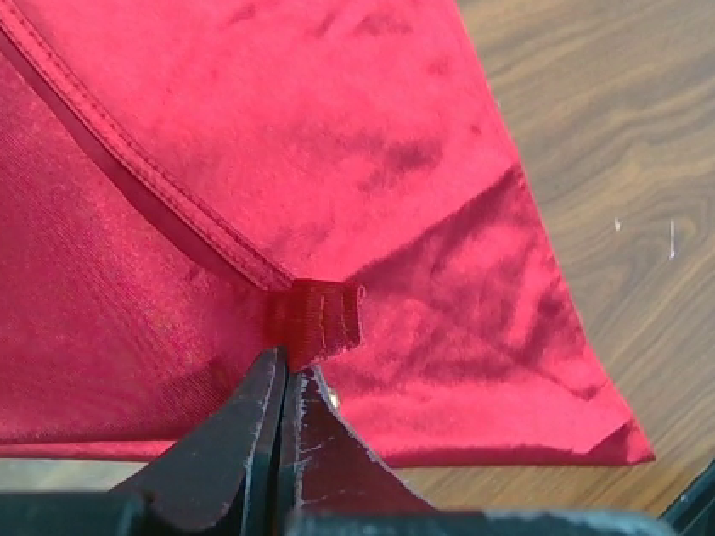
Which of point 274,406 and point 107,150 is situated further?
point 107,150

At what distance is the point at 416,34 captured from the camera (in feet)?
1.000

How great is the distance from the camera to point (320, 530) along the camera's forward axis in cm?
3.3

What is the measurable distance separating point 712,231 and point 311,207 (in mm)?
327

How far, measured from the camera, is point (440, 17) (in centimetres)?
31.2

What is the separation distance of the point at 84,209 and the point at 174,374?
0.067m

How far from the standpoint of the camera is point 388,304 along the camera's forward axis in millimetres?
305

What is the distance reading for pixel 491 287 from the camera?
34.3cm

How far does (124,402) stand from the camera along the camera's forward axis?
231mm

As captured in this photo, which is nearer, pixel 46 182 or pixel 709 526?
pixel 46 182

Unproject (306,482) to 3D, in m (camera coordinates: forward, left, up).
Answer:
(0.079, 0.006, -0.026)

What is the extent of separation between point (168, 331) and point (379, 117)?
133 millimetres

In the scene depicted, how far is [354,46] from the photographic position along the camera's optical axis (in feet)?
0.937

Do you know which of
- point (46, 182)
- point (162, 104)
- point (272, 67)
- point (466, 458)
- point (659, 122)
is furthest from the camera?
point (659, 122)

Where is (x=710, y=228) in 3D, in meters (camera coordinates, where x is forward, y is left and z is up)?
(0.469, -0.245, 0.028)

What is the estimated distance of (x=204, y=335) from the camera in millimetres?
247

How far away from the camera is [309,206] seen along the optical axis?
27.8cm

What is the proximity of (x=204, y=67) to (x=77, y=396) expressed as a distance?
0.422ft

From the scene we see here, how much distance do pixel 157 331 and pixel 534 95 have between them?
9.22 inches

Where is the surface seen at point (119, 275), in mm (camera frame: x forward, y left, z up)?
(227, 83, -3)

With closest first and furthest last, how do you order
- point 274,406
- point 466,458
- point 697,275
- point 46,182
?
point 274,406, point 46,182, point 466,458, point 697,275

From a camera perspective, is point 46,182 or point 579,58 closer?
point 46,182

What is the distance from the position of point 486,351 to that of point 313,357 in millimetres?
220
